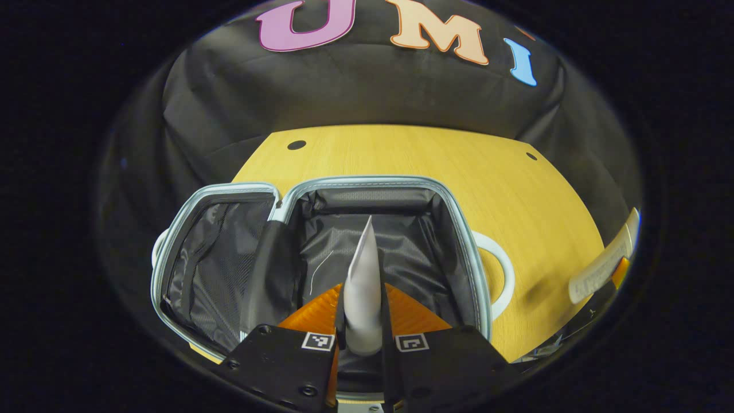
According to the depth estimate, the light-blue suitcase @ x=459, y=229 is 20.0 cm from the camera.
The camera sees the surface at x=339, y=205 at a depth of 25.6 cm.
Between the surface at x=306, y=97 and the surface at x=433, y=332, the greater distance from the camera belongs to the surface at x=306, y=97.
